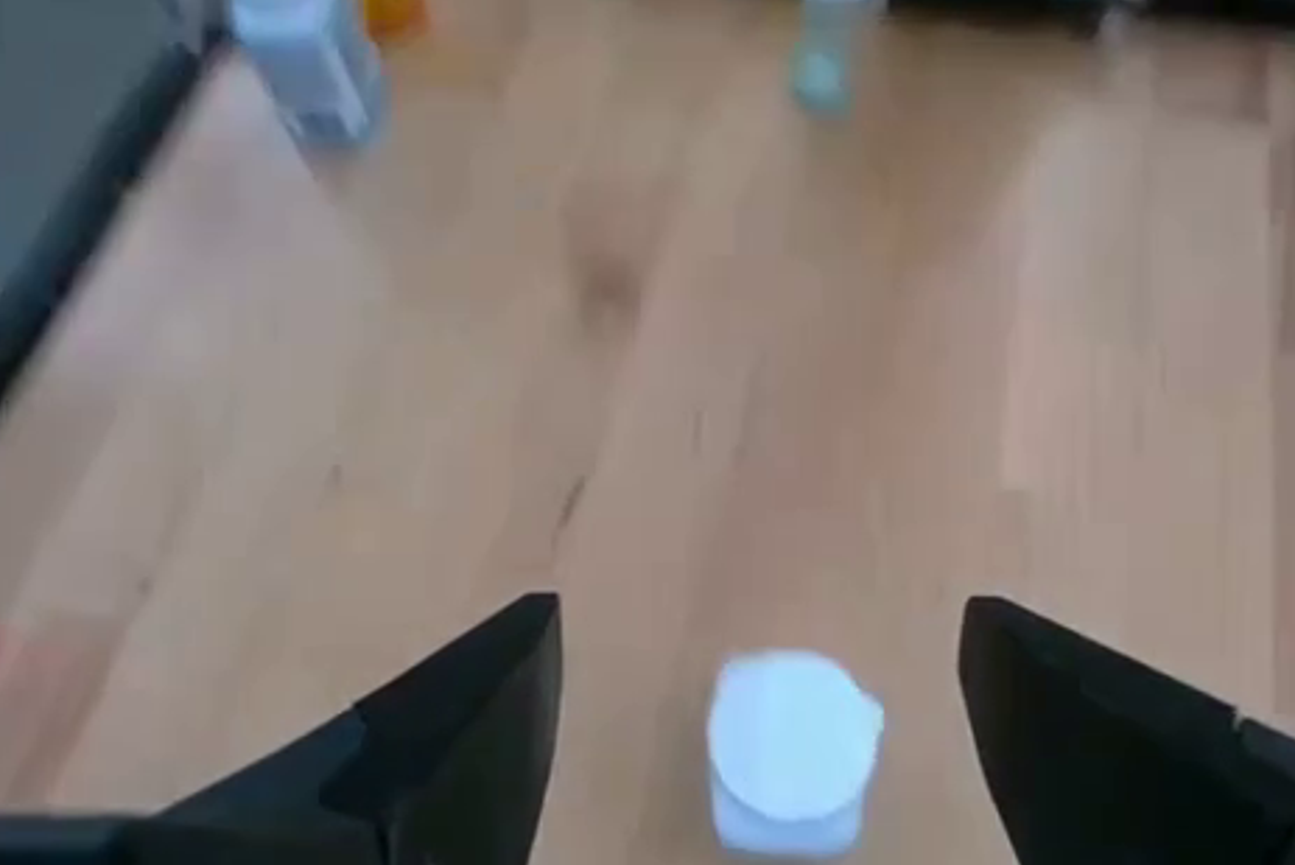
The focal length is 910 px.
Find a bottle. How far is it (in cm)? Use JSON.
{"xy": [790, 751], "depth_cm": 20.5}
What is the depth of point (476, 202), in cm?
38.6
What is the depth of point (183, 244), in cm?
38.5
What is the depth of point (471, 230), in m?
0.38
